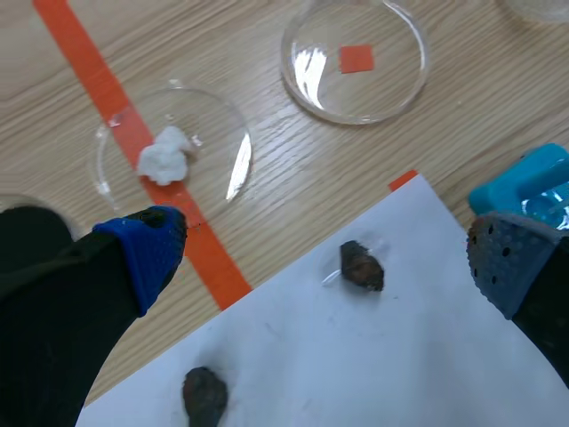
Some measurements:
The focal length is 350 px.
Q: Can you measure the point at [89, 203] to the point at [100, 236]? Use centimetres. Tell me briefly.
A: Around 13.6 cm, point to point.
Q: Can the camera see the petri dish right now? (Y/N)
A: Y
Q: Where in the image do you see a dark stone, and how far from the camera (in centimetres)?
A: [361, 265], 17.2 cm
